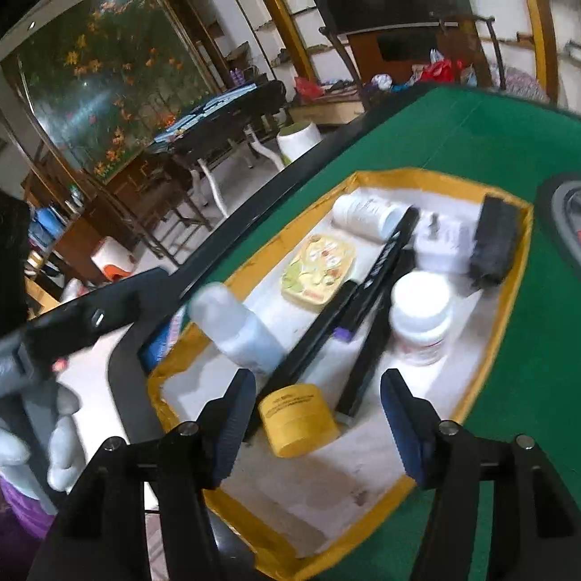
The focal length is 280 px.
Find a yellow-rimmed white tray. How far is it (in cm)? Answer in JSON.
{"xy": [513, 284], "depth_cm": 14.1}
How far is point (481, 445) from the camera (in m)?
0.067
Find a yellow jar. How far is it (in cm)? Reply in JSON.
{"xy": [298, 418], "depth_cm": 14.3}
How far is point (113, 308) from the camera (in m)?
0.090
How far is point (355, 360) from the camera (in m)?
0.182
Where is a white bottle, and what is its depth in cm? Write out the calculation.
Location: (235, 326)
Edges: (217, 348), (254, 312)
Span in the image = sqrt((254 - 217)^2 + (348 - 312)^2) = 52 px
Real span ≈ 3.3 cm
Distance from the camera = focal length * real span / span in the image = 280 * 3.3 / 52 = 17.8 cm
